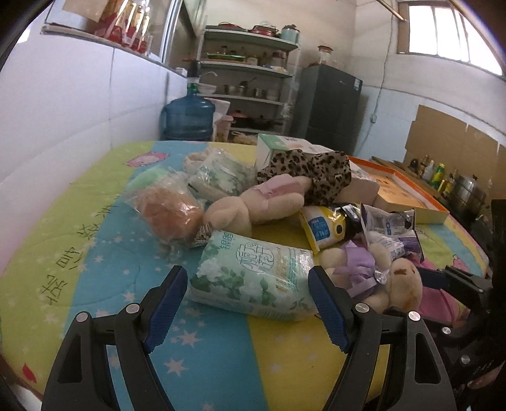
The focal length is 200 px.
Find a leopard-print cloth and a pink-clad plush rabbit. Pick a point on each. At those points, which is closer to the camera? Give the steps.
Leopard-print cloth: at (310, 174), depth ≈ 18.7 cm
Pink-clad plush rabbit: at (259, 205), depth ≈ 15.3 cm
Depths: 15.3 < 18.7
Answer: pink-clad plush rabbit
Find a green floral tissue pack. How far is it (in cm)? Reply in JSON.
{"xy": [253, 275], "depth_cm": 10.9}
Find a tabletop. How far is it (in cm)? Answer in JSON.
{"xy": [95, 240], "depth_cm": 13.8}
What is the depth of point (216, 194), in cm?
19.1
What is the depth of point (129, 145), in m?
0.377
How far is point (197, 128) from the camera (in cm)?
89.5
